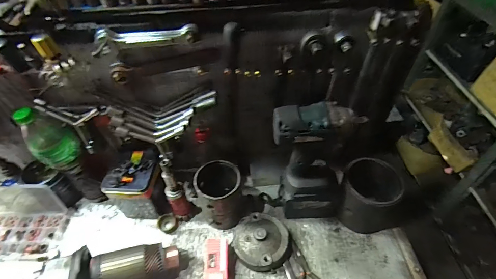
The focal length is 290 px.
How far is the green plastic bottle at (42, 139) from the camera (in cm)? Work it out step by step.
Edges: (11, 117), (81, 153)
Physical span across the line of sight ≈ 15.1 cm
Apparent span = sqrt((81 - 11)^2 + (153 - 117)^2) = 79 px
Depth = focal length * physical span / apparent span = 290 * 15.1 / 79 = 55.4 cm
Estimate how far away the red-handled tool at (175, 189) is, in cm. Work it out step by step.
Edges: (159, 162), (188, 219)
Physical span across the line of sight ≈ 13.3 cm
Apparent span = sqrt((188 - 159)^2 + (219 - 162)^2) = 64 px
Depth = focal length * physical span / apparent span = 290 * 13.3 / 64 = 60.3 cm
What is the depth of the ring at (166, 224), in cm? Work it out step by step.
Edges: (157, 223), (178, 223)
Physical span across the line of sight ≈ 4.8 cm
Apparent span = 178 - 157 = 21 px
Depth = focal length * physical span / apparent span = 290 * 4.8 / 21 = 66.3 cm
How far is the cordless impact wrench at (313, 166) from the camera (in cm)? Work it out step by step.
Edges: (319, 101), (319, 218)
Physical span across the line of sight ≈ 22.4 cm
Apparent span = 218 - 101 = 117 px
Depth = focal length * physical span / apparent span = 290 * 22.4 / 117 = 55.5 cm
